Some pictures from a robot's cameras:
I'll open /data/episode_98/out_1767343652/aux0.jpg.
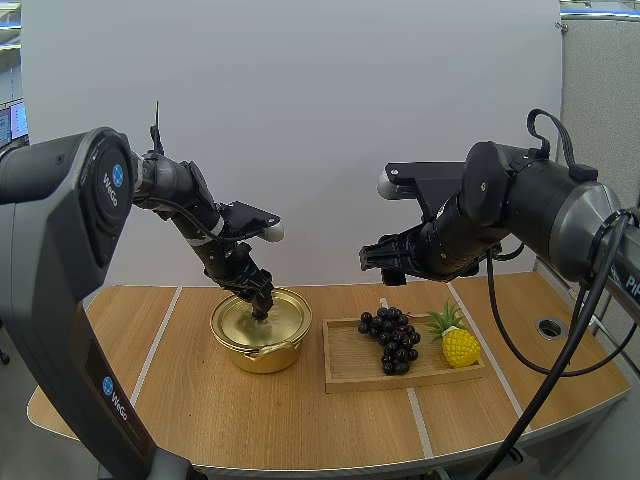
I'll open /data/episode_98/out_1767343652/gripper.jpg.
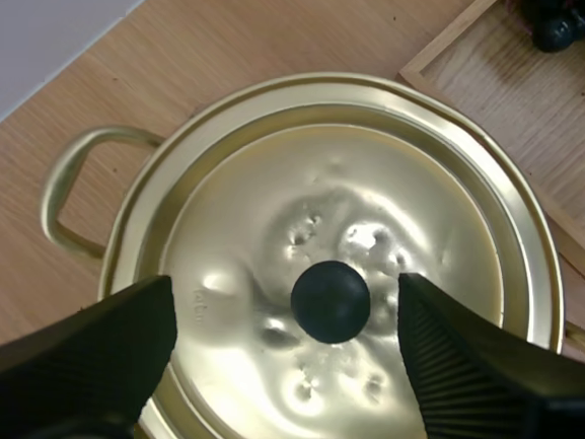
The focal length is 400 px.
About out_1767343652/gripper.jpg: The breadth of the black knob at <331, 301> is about 0.025 meters.
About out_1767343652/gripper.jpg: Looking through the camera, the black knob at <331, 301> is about 0.118 meters away.
